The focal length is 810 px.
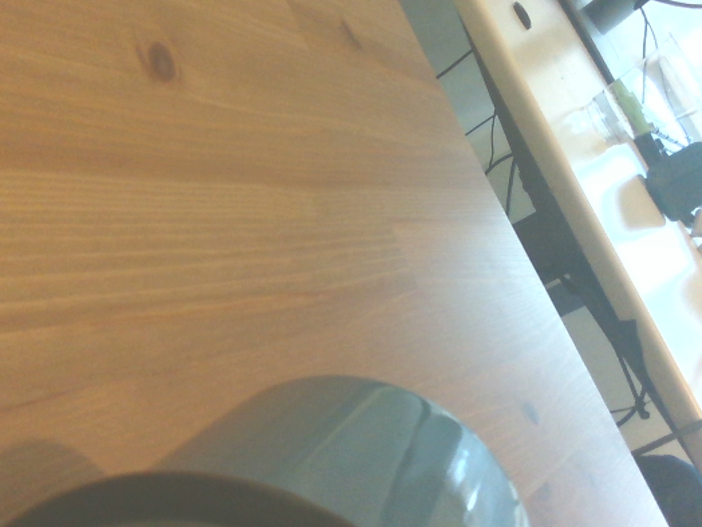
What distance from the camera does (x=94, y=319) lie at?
206 millimetres

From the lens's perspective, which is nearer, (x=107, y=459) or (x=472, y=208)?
(x=107, y=459)

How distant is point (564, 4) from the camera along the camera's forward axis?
3.868ft

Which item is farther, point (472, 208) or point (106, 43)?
point (472, 208)

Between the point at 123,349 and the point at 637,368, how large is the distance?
0.607 m

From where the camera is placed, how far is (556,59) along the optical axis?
0.956 metres

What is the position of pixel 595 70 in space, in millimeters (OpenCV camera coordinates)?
(345, -274, 1164)

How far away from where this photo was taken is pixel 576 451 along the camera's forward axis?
44.2 cm

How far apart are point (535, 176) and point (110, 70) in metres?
0.571

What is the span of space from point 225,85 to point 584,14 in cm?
105.5

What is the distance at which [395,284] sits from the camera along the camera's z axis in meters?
0.359

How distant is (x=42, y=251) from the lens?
0.202m

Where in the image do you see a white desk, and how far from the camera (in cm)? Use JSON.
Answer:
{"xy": [570, 177], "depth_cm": 73.8}

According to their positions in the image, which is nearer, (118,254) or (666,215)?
(118,254)

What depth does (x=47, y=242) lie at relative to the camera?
0.672 ft

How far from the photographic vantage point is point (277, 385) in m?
0.255

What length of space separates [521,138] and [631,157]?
343mm

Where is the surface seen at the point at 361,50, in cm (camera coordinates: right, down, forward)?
(0.6, -12.4, 47.2)
